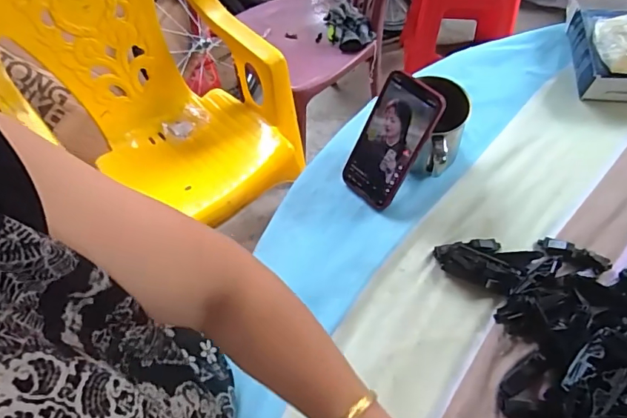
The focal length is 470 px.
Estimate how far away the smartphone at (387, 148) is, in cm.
56.6
